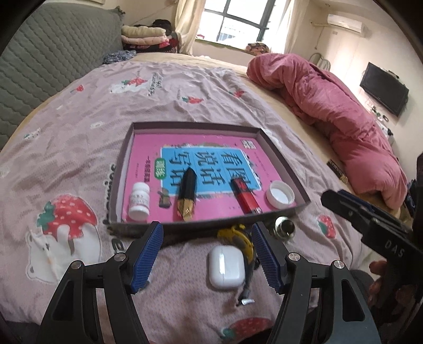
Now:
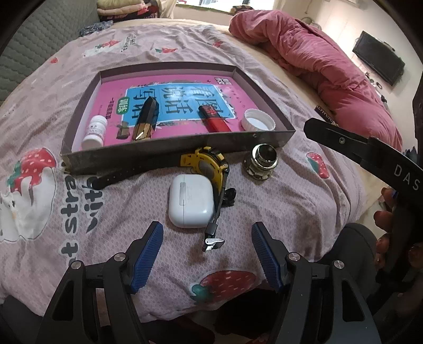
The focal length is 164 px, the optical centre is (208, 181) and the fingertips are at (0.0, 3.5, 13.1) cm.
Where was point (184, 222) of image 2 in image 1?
[222, 285]
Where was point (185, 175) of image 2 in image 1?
[222, 246]
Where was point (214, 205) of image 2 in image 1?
[245, 272]
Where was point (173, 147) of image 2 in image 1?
[213, 225]
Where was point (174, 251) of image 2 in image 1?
[212, 304]
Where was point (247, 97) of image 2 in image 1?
[270, 164]
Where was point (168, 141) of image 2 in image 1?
[212, 222]
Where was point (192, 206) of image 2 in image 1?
[228, 273]
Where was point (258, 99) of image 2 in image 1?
[280, 166]
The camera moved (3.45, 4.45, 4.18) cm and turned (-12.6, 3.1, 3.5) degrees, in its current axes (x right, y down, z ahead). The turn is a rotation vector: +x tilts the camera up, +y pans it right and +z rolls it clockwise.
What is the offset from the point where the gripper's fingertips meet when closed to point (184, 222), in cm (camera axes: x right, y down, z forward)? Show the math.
Same point in image 1: (222, 285)
Lens distortion: too large to triangulate
Depth by eye ~ 14.1 cm
Right of the camera = (x - centre x) * depth / focal length = (184 - 208) * 14.1 / 164 = -2.1 cm
Down from the camera = (y - centre y) * depth / focal length = (222 - 181) * 14.1 / 164 = 3.5 cm
From the fingertips = (right, down, depth) - fingertips = (-2.1, 3.5, 14.1) - (0.0, 3.5, 13.1) = (-2.1, 0.0, 1.0) cm
Between the fingers? maybe
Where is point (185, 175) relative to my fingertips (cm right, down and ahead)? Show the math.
Same point in image 1: (222, 246)
Lens distortion: too large to triangulate
Depth by eye ~ 16.7 cm
Right of the camera = (x - centre x) * depth / focal length = (185 - 208) * 16.7 / 164 = -2.3 cm
Down from the camera = (y - centre y) * depth / focal length = (175 - 181) * 16.7 / 164 = -0.6 cm
From the fingertips = (right, down, depth) - fingertips = (-2.3, -0.6, 16.7) - (0.0, 3.5, 13.1) = (-2.3, -4.1, 3.6) cm
Between the fingers? no
